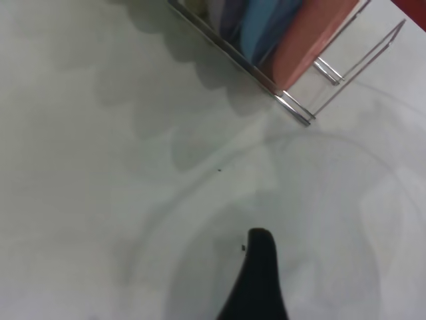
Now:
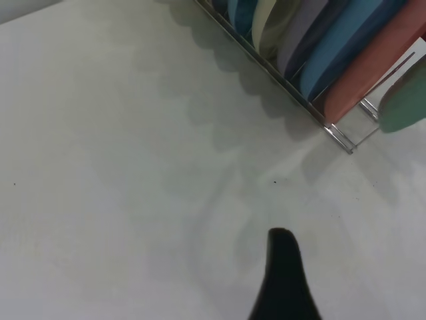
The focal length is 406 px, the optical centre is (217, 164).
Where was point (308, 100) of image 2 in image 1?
[252, 63]
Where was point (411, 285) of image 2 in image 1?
[391, 274]
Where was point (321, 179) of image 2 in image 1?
[277, 159]
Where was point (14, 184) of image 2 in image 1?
out of view
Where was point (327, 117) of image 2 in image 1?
[278, 83]
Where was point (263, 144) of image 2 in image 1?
[203, 123]
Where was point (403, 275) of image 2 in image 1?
[381, 262]
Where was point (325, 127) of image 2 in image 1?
[276, 96]
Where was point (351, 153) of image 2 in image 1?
[309, 124]
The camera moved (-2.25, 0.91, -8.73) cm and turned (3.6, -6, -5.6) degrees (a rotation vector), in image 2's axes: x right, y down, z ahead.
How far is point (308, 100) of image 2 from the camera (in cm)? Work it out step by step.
Same point in image 1: (252, 63)
Lens distortion: small
Without the rotation = (252, 63) rotated by (-3.6, 6, 5.6) degrees = (303, 94)
Shift in y = 94 − 100 = -6 px, too small to triangulate
Depth ≈ 42.7 cm
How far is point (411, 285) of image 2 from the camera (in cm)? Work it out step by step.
Same point in image 1: (391, 274)
Lens distortion: small
Without the rotation = (391, 274) rotated by (-3.6, 6, 5.6) degrees = (434, 328)
Shift in y = 328 − 285 = 43 px
Pixels from centre = 328 − 164 = 164 px
Depth = (focal length × move down − pixels from centre × move ahead) / shift = (406 × 0.91 − 164 × (-8.73)) / 43 = (369.46 − (-1431.72)) / 43 = 1801.18 / 43 = 41.9 cm
